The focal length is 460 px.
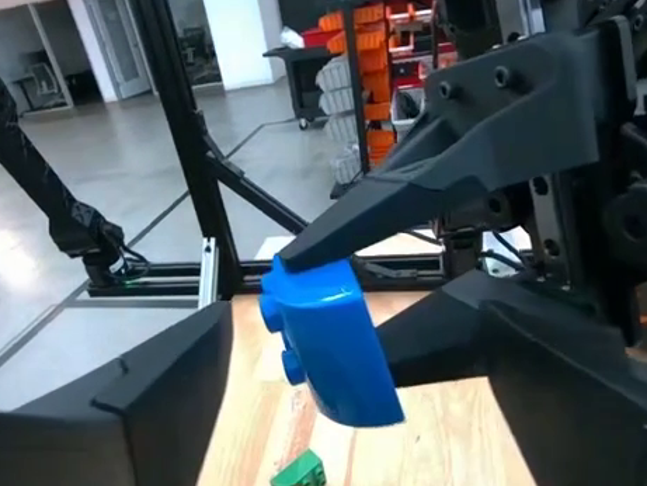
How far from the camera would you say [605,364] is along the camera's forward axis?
0.072m

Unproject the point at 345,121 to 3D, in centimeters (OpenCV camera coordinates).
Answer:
(13.2, -72.5, 270.9)

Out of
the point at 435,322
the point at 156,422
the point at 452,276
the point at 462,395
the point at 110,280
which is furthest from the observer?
the point at 110,280

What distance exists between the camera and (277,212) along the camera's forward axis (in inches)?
25.41

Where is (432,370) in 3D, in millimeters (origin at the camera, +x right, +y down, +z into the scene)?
(29, 34, 122)

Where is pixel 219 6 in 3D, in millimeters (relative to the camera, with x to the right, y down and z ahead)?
(-1182, -2685, 5069)

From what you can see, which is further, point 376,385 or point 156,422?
point 376,385

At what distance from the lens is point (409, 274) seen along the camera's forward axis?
66.6 centimetres

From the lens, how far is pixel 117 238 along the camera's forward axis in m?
0.775

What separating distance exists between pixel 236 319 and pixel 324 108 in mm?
2191

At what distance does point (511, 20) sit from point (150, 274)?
2.553 ft

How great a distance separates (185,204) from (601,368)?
11.178 feet

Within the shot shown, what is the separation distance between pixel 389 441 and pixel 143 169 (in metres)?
4.030

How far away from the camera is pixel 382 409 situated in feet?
0.309

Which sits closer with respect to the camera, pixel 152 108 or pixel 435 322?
pixel 435 322

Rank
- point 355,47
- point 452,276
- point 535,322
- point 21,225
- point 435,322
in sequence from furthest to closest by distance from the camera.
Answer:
point 21,225 → point 355,47 → point 452,276 → point 435,322 → point 535,322

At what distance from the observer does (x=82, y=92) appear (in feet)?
19.037

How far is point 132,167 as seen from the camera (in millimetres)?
4104

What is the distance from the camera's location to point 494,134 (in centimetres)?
10.9

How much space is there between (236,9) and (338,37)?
320.0 cm

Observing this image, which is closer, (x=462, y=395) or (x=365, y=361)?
(x=365, y=361)

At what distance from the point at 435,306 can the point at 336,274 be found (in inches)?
1.99

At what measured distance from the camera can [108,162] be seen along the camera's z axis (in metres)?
4.397
